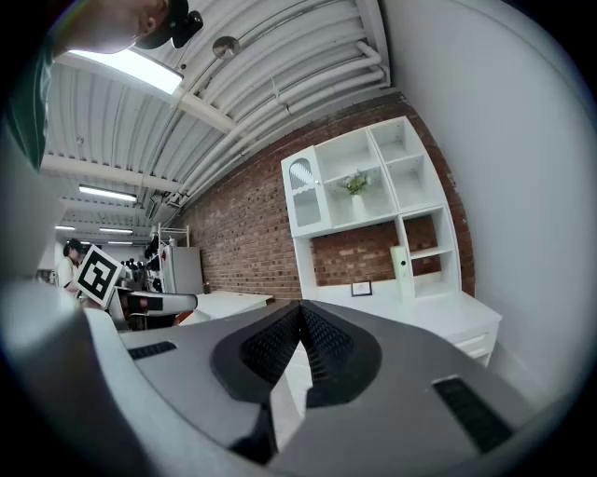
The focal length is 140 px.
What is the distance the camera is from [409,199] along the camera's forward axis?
0.875 meters

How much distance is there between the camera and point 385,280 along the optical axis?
0.931 meters

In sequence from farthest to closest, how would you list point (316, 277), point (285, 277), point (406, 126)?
point (285, 277) > point (316, 277) > point (406, 126)

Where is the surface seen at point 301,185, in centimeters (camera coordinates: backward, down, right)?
(-101.5, -36.5, 1.4)

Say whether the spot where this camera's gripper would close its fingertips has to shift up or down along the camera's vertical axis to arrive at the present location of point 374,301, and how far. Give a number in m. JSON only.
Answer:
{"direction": "down", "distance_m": 0.388}

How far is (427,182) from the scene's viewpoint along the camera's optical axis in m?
0.706

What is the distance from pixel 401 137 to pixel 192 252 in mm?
3266

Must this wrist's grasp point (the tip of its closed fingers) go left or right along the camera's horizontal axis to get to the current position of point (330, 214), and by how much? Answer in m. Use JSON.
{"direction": "right", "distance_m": 0.216}

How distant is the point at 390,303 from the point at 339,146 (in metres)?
1.164

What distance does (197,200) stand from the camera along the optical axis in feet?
8.530

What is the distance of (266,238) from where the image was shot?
5.205ft

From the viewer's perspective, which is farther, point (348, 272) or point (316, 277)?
point (316, 277)

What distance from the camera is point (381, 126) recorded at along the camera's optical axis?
2.510 ft

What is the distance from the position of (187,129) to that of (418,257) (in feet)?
9.407

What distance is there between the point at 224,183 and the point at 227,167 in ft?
1.151

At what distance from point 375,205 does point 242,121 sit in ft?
6.292

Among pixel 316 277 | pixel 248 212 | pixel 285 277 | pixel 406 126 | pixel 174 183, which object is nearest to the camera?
pixel 406 126

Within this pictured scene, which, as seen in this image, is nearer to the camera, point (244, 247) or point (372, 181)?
point (372, 181)

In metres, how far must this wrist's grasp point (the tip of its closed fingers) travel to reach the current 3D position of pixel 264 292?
1.648

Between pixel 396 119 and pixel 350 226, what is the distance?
85.7cm

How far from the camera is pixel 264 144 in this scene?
167.8 cm

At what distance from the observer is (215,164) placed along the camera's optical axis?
1768 millimetres

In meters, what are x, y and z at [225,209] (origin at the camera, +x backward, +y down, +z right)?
(-2.030, -0.401, -1.162)

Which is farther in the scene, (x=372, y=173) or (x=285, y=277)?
(x=285, y=277)

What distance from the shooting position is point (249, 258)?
1712 mm

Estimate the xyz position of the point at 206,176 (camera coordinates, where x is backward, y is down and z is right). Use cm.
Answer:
(-193.5, -94.1, -150.1)

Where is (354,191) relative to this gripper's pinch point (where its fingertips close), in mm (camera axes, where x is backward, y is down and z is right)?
(-758, -337, 367)
